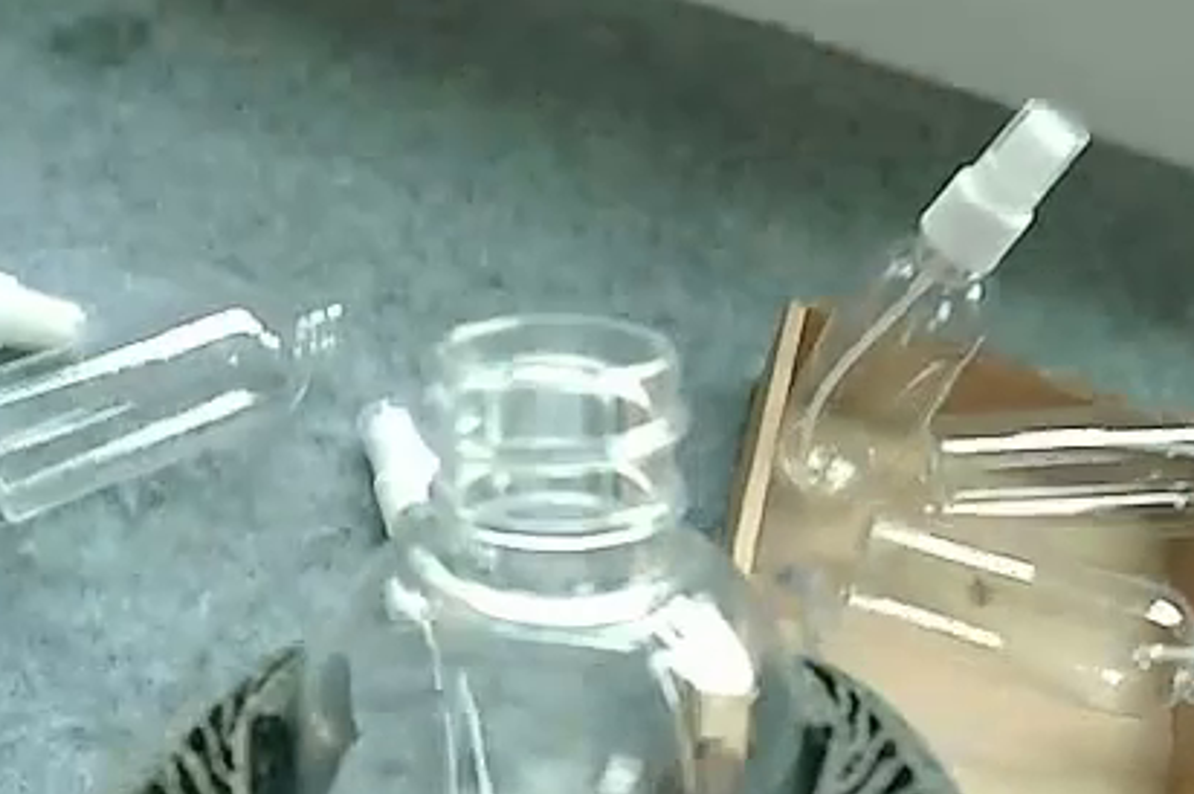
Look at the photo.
| the spray-top tube near 978,215 - width (meters) | 0.02 |
| est. length of the spray-top tube near 978,215 (meters) | 0.04 |
| less depth (the bottle near 552,740 vs the spray-top tube near 978,215) | bottle |
